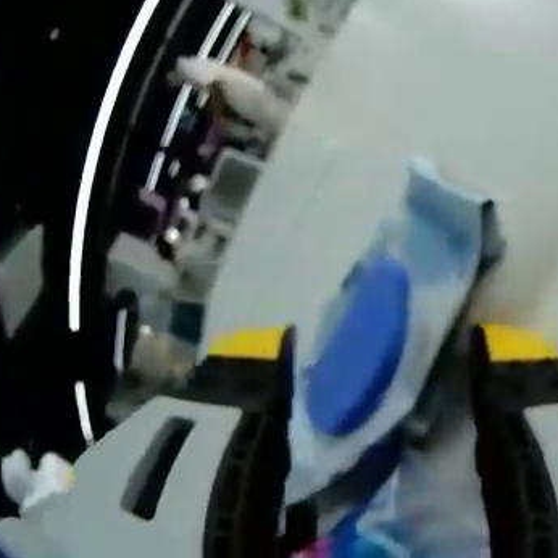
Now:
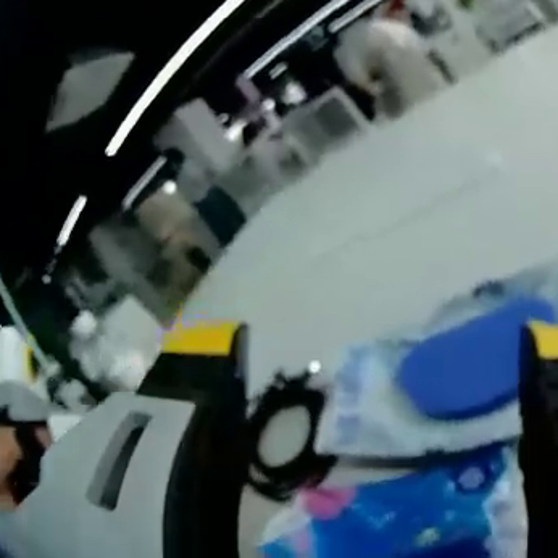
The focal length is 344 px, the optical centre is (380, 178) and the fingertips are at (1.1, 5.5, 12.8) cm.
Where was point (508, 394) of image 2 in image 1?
[377, 387]
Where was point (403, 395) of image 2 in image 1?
[311, 422]
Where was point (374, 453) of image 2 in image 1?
[309, 492]
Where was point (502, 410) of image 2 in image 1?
[378, 408]
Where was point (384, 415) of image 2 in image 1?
[309, 449]
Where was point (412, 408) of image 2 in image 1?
[323, 433]
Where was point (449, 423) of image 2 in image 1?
[345, 438]
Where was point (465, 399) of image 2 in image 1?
[348, 404]
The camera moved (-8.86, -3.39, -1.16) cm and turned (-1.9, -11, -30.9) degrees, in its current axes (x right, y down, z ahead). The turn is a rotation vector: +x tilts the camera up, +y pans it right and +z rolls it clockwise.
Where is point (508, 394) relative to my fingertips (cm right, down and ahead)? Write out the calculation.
In image 1: (377, 387)
Lens distortion: too large to triangulate
Depth by eye ≈ 14.7 cm
Right of the camera ≈ 6.8 cm
Down from the camera ≈ 11.5 cm
Offset = (right, down, depth) − fingertips = (6.8, 11.5, 14.7) − (1.1, 5.5, 12.8) = (5.7, 6.0, 1.9) cm
Is that point where the fingertips would close? no
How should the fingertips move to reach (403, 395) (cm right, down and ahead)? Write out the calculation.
In image 1: (311, 422)
Lens distortion: too large to triangulate
Depth by eye ≈ 19.4 cm
Right of the camera ≈ 1.6 cm
Down from the camera ≈ 14.4 cm
Offset = (right, down, depth) − fingertips = (1.6, 14.4, 19.4) − (1.1, 5.5, 12.8) = (0.5, 8.9, 6.6) cm
Is that point where the fingertips would close? no
